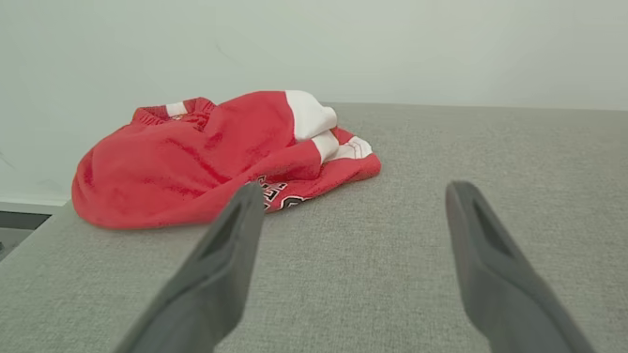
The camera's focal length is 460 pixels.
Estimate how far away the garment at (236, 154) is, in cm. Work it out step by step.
True span ≈ 23.4 cm
Edges: (72, 181), (356, 135)
Span in the image = sqrt((356 - 72)^2 + (181 - 135)^2) = 288 px
Distance = focal length * true span / span in the image = 460 * 23.4 / 288 = 37.4 cm
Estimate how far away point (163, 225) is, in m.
0.32
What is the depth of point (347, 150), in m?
0.38
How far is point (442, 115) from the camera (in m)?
0.46
